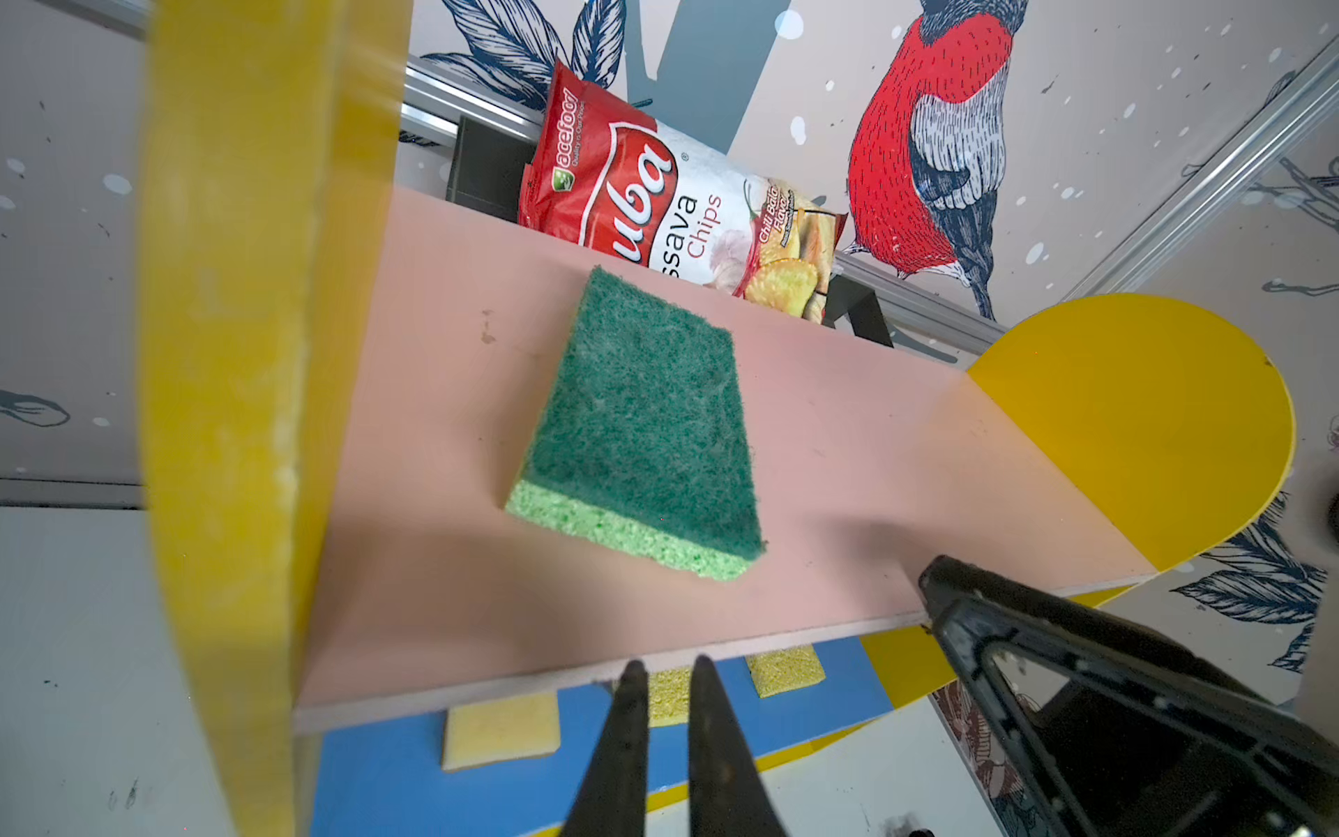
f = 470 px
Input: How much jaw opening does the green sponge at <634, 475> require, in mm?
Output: 68 mm
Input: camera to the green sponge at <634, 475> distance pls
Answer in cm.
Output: 13.1 cm
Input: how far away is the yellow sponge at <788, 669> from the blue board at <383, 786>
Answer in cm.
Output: 32.4 cm
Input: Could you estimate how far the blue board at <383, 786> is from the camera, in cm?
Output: 27.7 cm
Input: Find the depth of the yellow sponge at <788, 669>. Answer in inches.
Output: 17.3 in
